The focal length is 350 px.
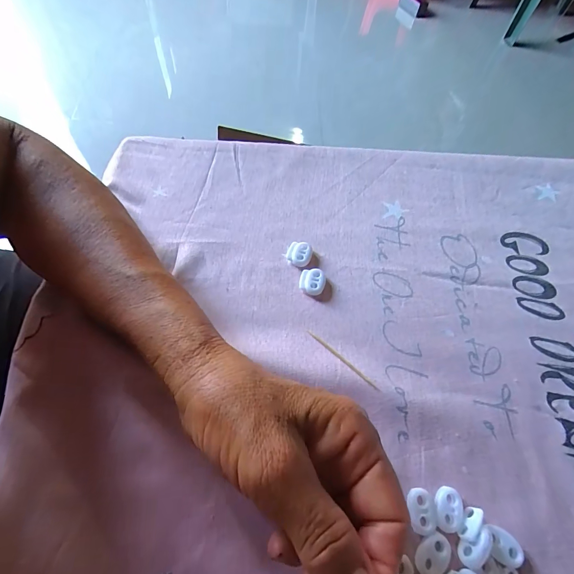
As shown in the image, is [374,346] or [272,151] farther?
[272,151]

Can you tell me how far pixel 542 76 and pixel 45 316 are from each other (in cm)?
205.3

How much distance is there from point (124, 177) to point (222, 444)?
261mm

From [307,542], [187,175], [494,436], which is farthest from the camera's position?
[187,175]

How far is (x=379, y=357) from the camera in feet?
0.801

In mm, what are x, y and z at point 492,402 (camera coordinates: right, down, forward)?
(138, 78, 234)

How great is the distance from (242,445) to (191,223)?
0.662 ft

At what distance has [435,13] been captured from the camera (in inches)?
62.37

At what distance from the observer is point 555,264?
0.291m

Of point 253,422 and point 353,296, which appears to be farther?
point 353,296

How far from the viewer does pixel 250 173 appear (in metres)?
0.324

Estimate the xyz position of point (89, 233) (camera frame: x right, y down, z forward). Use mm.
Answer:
(-118, -32, 208)

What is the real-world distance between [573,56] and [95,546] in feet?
6.916

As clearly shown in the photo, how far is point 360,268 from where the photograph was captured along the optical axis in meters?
0.281

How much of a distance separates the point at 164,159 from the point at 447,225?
0.861 ft

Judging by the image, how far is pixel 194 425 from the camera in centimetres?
15.4

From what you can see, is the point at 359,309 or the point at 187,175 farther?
the point at 187,175

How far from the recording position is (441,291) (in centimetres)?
27.5

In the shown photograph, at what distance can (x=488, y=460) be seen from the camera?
0.709 feet

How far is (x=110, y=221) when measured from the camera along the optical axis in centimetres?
21.5

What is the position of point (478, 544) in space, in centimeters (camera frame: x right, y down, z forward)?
(10.2, 13.8, 18.7)

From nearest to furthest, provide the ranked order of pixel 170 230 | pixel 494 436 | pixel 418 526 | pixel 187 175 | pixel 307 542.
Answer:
pixel 307 542 → pixel 418 526 → pixel 494 436 → pixel 170 230 → pixel 187 175

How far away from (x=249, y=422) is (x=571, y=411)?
0.226 meters
